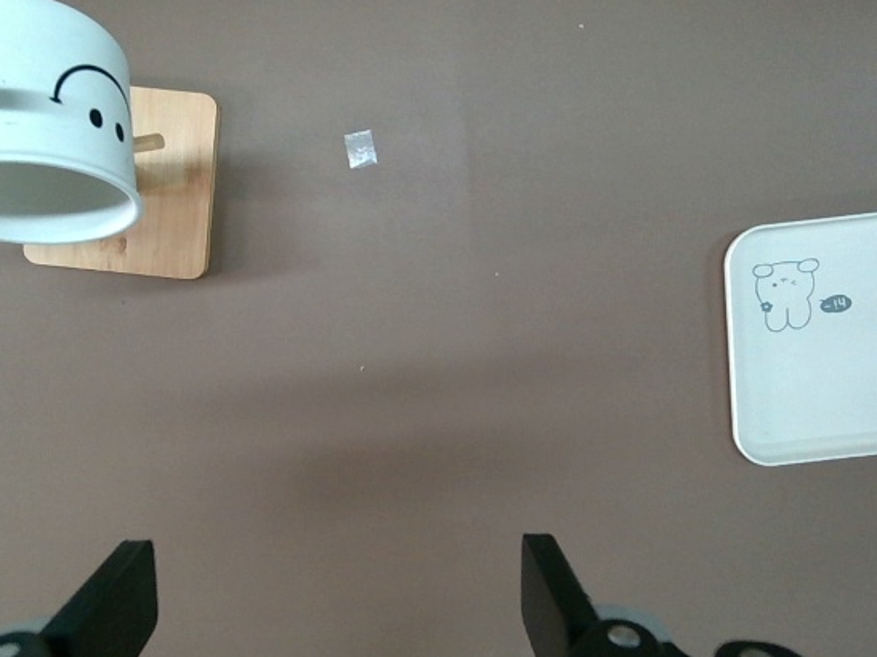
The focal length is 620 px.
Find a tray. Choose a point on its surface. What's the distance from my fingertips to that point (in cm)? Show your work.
Where the fingertips would meet: at (342, 551), depth ~ 16.4 cm
Tray: at (805, 281), depth ~ 55.1 cm
Forward = object depth - fingertip depth = 55.1 - 16.4 = 38.7 cm
Right of the fingertips ~ 39.0 cm
Down from the fingertips ~ -9.4 cm
Straight-line distance = sqrt(forward**2 + right**2 + down**2) = sqrt(38.7**2 + 39.0**2 + (-9.4)**2) = 55.7 cm
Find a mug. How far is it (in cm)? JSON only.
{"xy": [21, 140], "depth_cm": 25.1}
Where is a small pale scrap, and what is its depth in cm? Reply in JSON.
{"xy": [361, 149], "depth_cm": 54.1}
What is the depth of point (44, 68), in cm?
26.5
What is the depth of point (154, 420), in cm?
56.5
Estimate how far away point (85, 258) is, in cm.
54.2
